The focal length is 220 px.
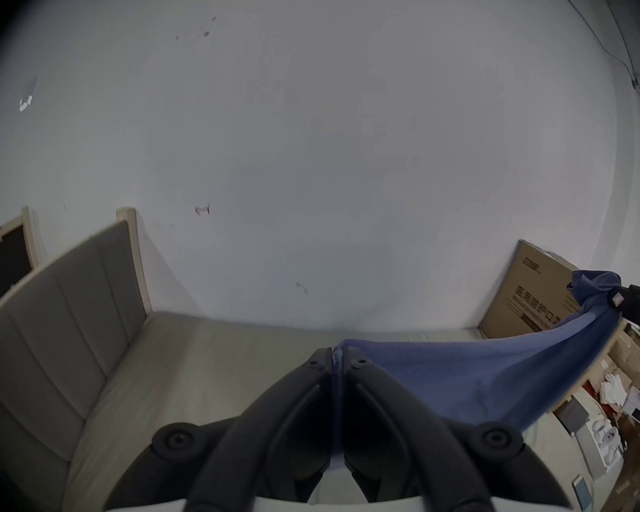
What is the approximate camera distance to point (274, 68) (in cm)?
46.3

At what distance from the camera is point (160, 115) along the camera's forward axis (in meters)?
0.478

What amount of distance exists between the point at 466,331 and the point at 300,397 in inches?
43.66

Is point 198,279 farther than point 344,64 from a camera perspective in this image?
Yes

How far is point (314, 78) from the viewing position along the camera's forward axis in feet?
1.584

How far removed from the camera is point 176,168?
0.552 meters

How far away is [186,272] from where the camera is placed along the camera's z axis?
687mm

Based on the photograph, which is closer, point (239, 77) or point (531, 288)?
point (239, 77)

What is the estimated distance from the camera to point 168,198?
585mm

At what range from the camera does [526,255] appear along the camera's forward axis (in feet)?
2.284

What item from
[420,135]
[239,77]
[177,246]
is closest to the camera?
[239,77]

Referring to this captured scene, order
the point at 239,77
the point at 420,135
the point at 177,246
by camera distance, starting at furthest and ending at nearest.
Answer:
the point at 177,246 → the point at 420,135 → the point at 239,77

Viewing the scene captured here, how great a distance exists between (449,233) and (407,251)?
17.0 cm

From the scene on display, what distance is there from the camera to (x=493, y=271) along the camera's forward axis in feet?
2.558

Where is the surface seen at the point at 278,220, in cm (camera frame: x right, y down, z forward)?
(-12.0, -10.3, 64.2)

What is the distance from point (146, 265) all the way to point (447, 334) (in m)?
1.244

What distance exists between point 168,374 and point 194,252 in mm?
383

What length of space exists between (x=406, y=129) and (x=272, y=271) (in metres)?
0.598

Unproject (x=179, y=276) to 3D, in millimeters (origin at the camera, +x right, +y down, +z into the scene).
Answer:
(-495, 70, 691)

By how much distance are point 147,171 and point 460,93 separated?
1017 mm

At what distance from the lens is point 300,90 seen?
495 millimetres

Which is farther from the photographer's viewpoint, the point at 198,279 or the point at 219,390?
the point at 198,279

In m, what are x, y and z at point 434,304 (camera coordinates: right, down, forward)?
(0.459, 0.197, 0.815)
